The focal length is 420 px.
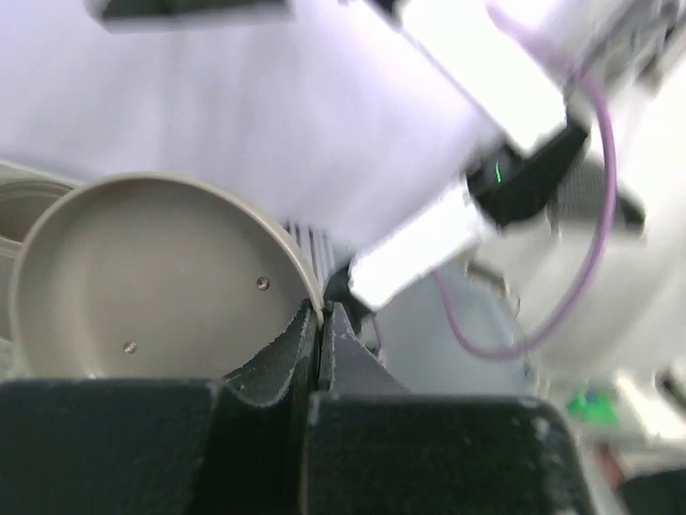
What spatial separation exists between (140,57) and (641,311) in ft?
3.59

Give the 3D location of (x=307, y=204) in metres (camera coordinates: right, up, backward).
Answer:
(-0.068, 0.111, -0.834)

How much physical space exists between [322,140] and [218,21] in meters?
0.24

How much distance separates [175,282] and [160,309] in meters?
0.01

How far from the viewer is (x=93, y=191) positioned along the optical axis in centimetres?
13.6

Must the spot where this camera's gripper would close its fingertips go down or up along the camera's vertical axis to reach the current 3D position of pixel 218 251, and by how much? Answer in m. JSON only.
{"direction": "up", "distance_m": 0.021}

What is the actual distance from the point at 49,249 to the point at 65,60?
60.7 cm

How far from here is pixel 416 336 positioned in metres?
0.79

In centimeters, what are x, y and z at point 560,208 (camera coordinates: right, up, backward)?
(29.5, 6.9, -56.2)

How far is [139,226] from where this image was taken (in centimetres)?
14.8

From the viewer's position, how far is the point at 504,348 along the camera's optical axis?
0.88 m

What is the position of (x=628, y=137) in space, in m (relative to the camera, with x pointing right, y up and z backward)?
(0.520, 0.221, -0.751)

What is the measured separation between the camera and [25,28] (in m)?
0.56

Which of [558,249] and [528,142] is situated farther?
[558,249]

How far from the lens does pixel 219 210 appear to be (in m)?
0.15

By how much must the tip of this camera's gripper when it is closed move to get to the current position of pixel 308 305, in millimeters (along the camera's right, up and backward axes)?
(-5, 3, 12)

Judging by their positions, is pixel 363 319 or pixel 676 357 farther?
pixel 676 357

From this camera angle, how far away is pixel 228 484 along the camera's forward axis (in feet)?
0.14

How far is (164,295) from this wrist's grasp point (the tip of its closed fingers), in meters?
0.06

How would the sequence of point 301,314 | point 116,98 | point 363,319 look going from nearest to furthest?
point 301,314 < point 363,319 < point 116,98

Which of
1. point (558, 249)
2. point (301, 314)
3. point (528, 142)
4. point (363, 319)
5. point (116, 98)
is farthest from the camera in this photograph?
point (558, 249)

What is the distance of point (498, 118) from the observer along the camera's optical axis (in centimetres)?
39.5

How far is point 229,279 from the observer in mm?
153

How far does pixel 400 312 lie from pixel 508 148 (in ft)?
1.42

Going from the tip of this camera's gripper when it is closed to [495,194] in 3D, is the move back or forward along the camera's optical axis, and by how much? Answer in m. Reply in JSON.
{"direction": "forward", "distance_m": 0.270}

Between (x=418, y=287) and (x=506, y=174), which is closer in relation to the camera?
(x=506, y=174)

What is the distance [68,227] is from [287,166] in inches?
25.42
